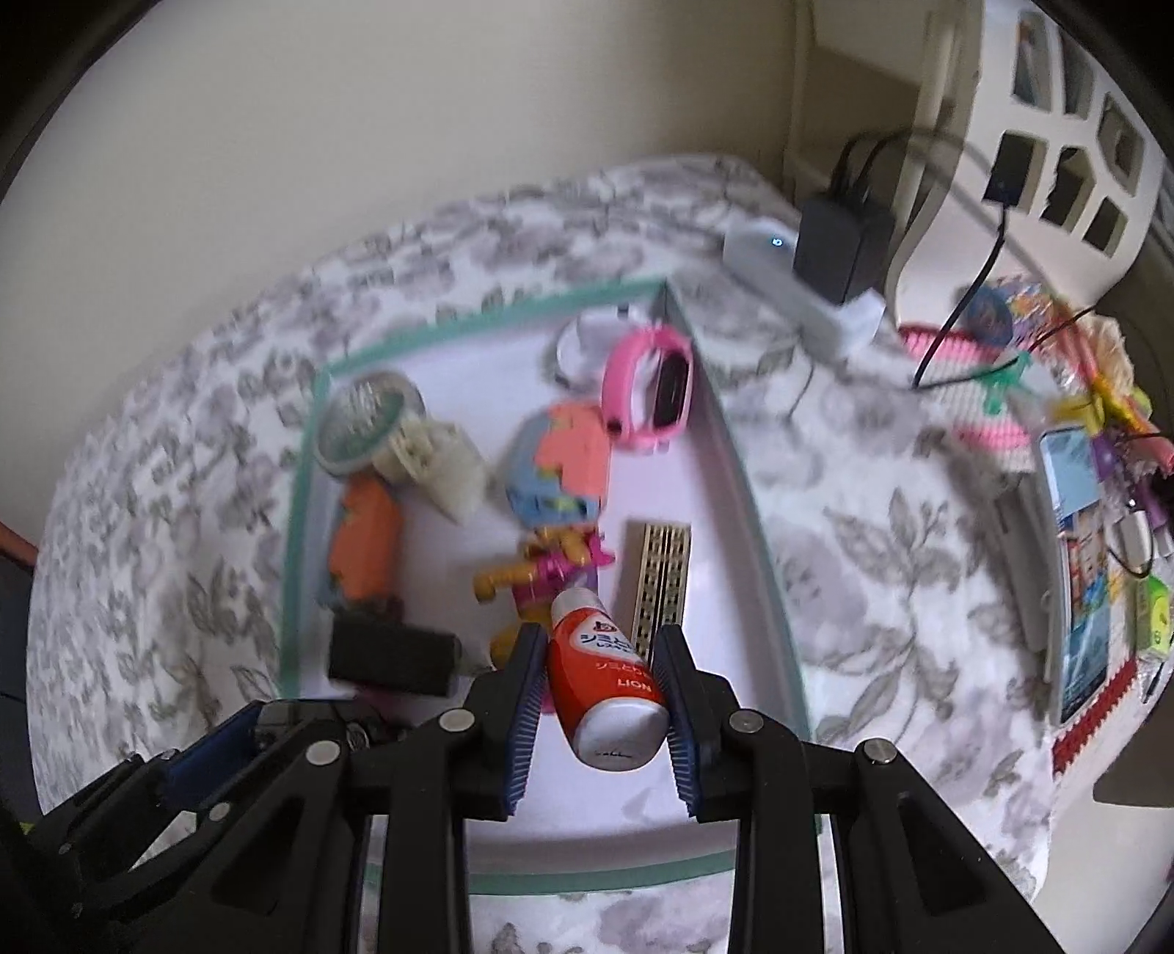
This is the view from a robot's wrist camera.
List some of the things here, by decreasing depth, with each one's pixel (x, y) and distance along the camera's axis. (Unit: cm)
- white power strip: [760, 252]; 24.6 cm
- pink smartwatch: [673, 386]; 21.9 cm
- orange plastic toy: [363, 561]; 18.8 cm
- pink and yellow toy: [555, 560]; 18.1 cm
- black power adapter: [844, 236]; 17.5 cm
- white tray: [576, 825]; 16.1 cm
- black power adapter: [365, 649]; 15.4 cm

